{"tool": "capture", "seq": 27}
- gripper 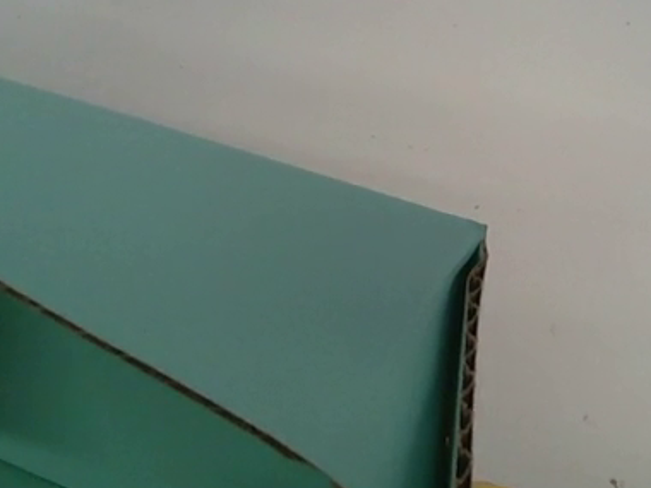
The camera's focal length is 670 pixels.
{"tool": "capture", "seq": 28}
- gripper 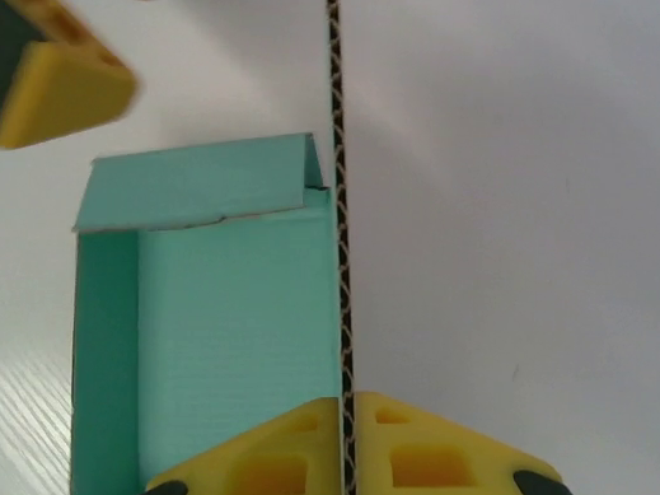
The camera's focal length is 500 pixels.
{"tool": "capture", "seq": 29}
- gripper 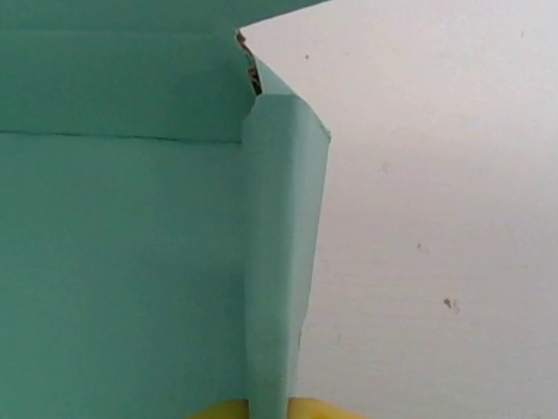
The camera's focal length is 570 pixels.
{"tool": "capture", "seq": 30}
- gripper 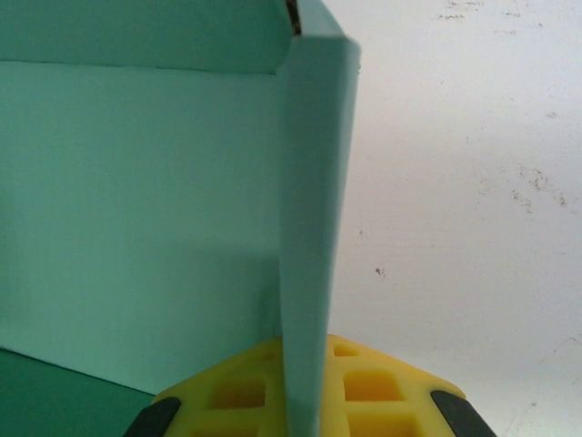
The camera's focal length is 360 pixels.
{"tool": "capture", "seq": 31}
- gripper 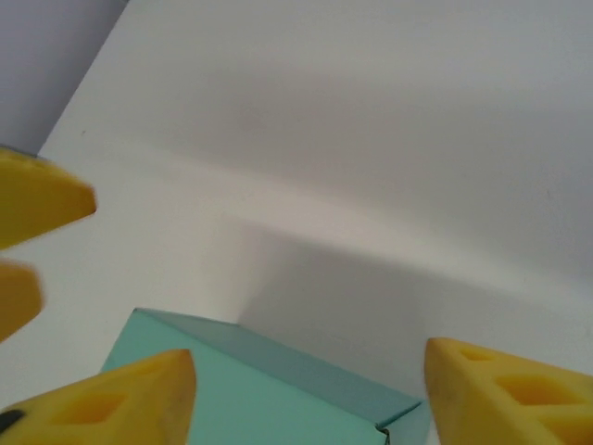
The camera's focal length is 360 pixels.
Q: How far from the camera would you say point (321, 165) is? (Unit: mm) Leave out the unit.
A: 306
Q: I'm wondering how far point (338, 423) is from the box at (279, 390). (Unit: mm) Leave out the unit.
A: 29
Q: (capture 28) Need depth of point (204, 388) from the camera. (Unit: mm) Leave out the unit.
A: 243
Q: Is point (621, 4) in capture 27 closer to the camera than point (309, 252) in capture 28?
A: no
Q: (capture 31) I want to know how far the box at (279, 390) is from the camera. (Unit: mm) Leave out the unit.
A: 156
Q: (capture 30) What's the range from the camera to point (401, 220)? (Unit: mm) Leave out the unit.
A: 177
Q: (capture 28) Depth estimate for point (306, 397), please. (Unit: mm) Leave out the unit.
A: 239
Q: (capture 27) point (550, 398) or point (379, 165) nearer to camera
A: point (550, 398)
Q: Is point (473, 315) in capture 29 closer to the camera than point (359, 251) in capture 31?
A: yes
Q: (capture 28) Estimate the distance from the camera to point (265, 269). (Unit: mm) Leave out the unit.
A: 250
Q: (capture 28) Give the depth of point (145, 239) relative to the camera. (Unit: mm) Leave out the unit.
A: 257
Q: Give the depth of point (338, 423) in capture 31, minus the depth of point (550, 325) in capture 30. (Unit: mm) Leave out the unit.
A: -23
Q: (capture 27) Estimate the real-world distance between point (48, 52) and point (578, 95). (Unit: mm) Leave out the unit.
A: 206
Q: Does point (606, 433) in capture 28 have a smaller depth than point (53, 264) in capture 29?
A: no
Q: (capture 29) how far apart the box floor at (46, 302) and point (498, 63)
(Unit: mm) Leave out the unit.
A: 186
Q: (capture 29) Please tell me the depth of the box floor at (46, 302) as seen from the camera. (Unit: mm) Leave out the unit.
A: 115
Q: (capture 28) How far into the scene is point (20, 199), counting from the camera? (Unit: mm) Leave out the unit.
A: 273
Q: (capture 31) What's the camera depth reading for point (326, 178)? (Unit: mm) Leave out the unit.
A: 300
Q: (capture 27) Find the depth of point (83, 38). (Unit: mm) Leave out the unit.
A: 265
